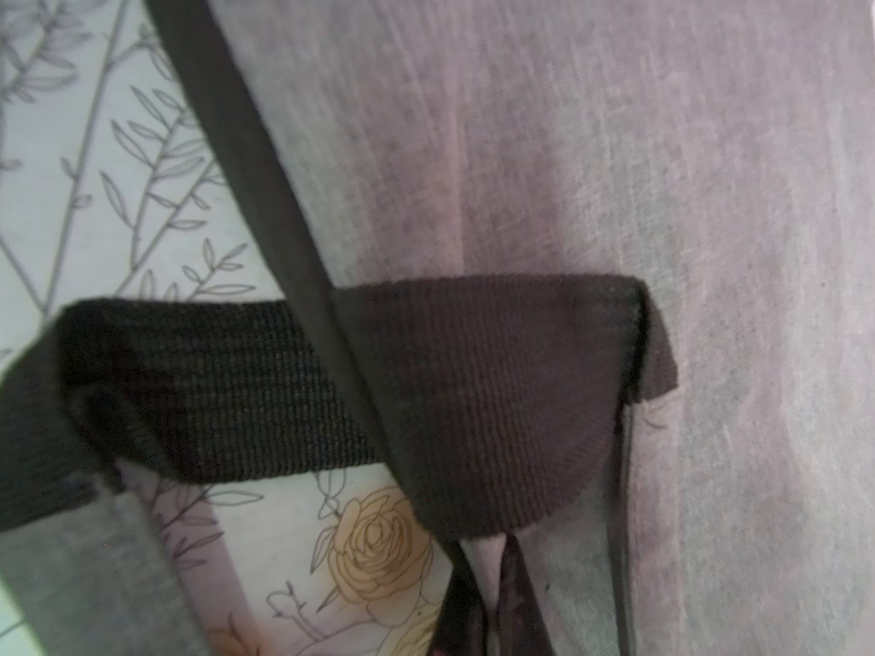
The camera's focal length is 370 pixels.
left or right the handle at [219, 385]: Left
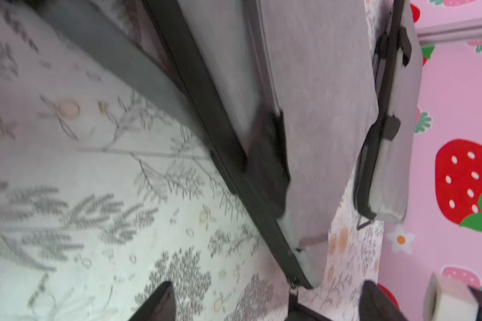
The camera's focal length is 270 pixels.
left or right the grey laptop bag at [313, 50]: Right
